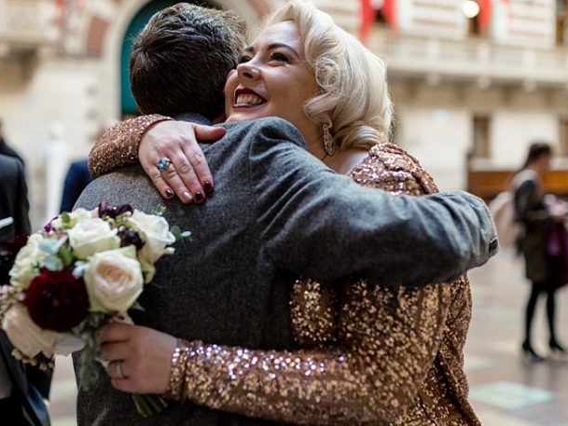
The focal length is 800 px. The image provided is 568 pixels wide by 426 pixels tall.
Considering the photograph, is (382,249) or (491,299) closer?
(382,249)

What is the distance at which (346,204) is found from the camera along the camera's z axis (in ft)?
4.35

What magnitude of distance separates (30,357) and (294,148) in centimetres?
62

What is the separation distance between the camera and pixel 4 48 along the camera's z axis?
1606 centimetres

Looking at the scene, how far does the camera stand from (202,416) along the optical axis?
4.73 ft

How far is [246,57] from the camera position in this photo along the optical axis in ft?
5.60

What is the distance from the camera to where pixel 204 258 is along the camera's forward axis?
1.43 meters

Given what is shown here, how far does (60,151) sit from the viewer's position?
16798mm

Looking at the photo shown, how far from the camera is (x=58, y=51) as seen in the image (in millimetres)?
17409

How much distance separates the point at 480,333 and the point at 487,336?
0.14m

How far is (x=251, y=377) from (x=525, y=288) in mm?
10241

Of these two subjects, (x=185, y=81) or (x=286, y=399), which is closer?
(x=286, y=399)

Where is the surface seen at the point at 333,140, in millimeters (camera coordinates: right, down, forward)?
(106, -156, 1711)

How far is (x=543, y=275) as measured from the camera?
713 cm

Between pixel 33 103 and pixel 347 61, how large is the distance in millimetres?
16655

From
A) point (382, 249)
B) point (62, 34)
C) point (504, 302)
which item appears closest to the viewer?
point (382, 249)

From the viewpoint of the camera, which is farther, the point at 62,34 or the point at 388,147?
the point at 62,34

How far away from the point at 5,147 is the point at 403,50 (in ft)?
55.7

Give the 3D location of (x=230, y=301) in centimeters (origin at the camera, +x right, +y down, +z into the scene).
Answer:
(-10, 16, 144)

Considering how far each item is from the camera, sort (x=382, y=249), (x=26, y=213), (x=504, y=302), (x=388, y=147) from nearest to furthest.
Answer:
(x=382, y=249), (x=388, y=147), (x=26, y=213), (x=504, y=302)

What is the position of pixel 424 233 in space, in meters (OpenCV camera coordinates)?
(0.23, 0.03, 1.30)

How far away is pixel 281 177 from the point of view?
1.39 metres

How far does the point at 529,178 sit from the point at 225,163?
6.13 meters
